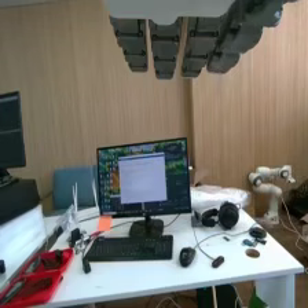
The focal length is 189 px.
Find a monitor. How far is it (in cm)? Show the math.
Pixel: (143, 177)
Edges: (99, 192), (189, 185)
Apparent size = √((189 − 99)² + (192 − 185)²) = 90 px
Actual size ≈ 54.4 cm
Distance = focal length × actual size ÷ apparent size = 189 × 54.4 ÷ 90 = 114.2 cm
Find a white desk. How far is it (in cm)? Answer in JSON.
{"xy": [138, 282], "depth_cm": 78.1}
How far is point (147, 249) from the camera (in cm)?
94.9
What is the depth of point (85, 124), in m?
2.845
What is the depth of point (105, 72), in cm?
278.7
